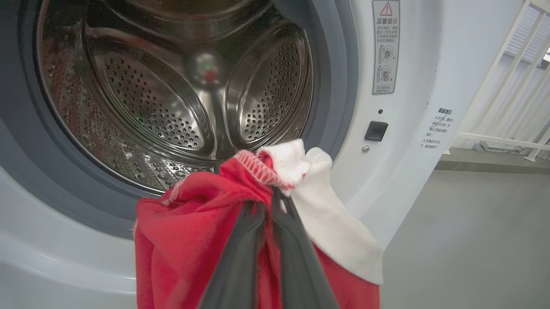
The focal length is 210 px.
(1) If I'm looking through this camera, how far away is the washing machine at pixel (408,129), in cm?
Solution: 22.0 centimeters
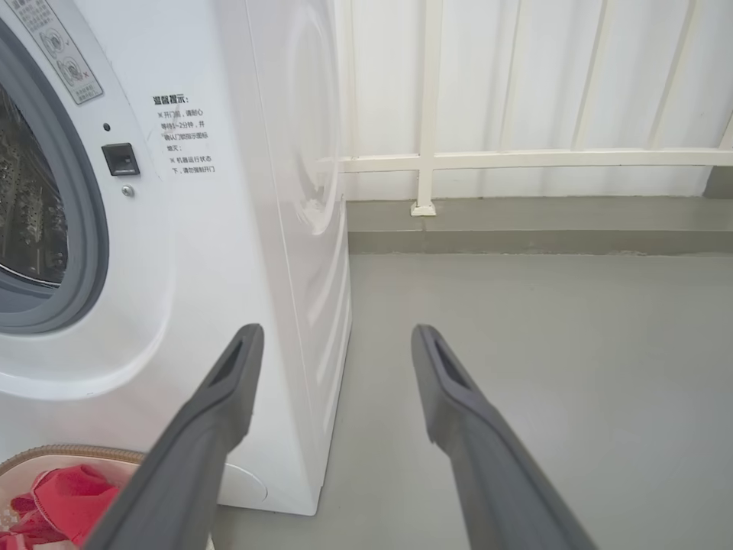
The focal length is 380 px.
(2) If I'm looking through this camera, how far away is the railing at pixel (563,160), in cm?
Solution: 113.7 centimeters
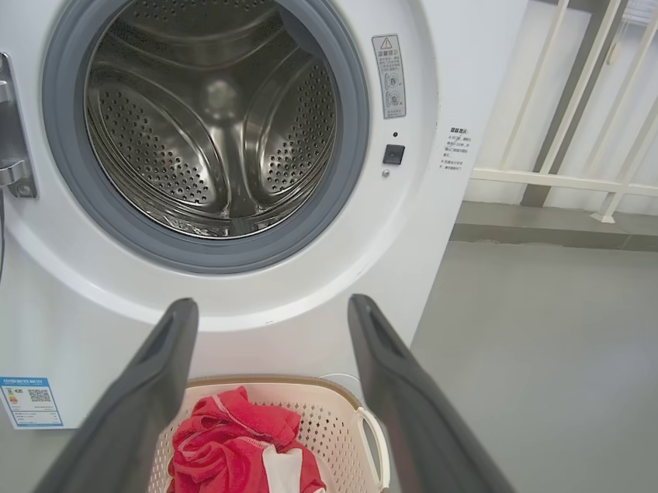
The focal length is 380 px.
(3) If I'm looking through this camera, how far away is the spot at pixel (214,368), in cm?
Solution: 52.4 centimeters
